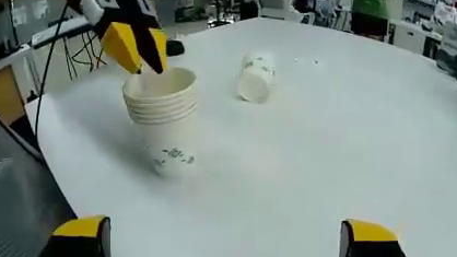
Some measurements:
the cup @ (256, 80), width
I need it in centimeters.

6.1 centimetres

What's the distance to the cup @ (256, 80) from the camera position, in centimeters?

36.8 centimetres

